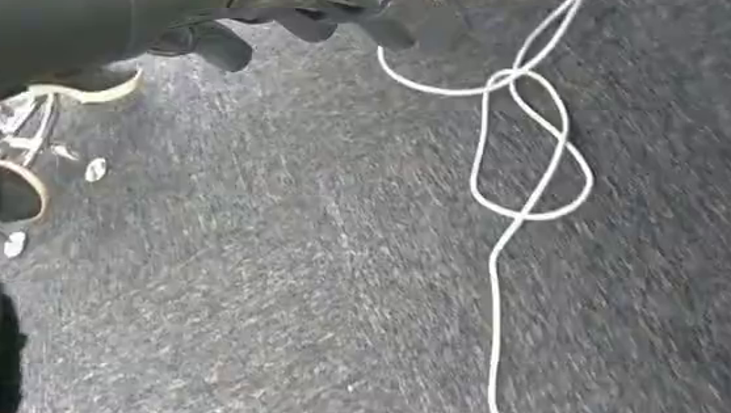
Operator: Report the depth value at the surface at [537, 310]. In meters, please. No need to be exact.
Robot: 0.60
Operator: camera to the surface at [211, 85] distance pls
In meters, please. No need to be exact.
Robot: 0.93
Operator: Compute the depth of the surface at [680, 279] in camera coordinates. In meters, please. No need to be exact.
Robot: 0.56
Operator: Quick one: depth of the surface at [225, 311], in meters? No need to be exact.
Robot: 0.74
